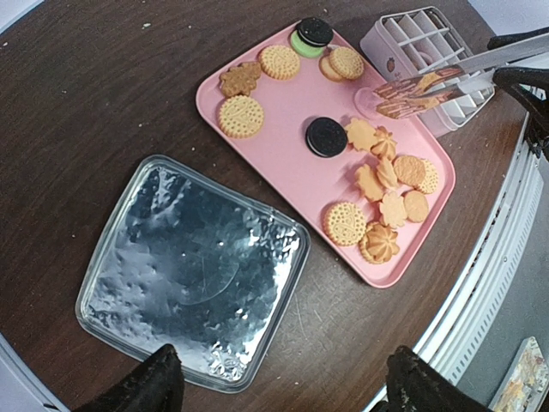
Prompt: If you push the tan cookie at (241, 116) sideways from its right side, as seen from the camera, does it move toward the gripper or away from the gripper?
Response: away from the gripper

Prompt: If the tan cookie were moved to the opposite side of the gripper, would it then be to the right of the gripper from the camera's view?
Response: yes

